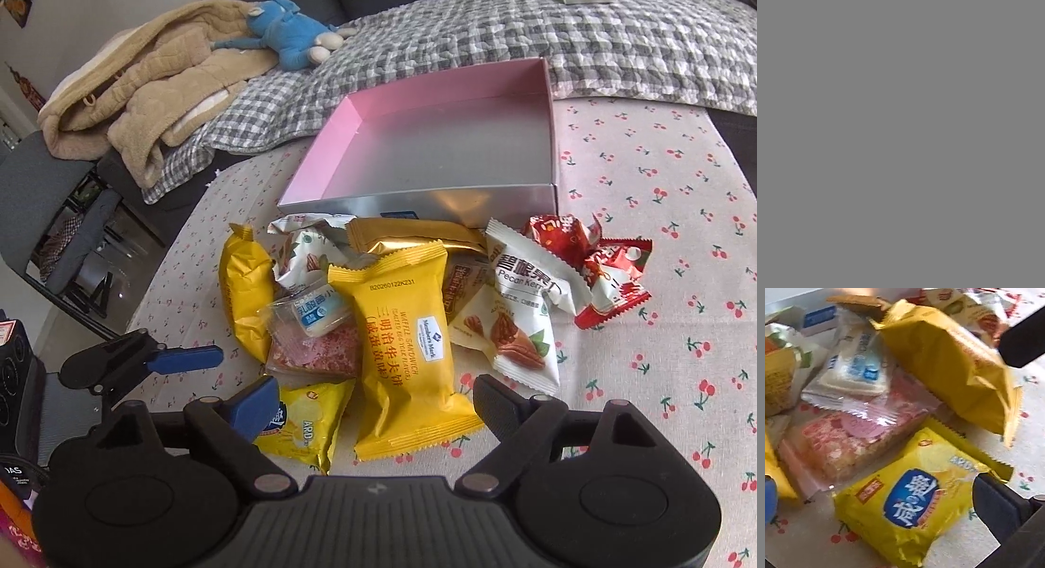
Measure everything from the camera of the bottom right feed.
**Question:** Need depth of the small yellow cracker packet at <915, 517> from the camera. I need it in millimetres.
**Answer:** about 167 millimetres

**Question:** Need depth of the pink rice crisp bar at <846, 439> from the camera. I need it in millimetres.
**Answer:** about 199 millimetres

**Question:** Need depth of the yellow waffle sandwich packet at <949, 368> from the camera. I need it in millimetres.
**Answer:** about 222 millimetres

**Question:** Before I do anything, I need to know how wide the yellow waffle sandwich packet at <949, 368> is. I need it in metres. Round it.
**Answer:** about 0.05 metres

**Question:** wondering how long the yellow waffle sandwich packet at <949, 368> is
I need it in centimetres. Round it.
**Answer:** about 11 centimetres

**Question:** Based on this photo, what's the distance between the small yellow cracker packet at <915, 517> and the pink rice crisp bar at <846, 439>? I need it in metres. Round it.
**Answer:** about 0.06 metres

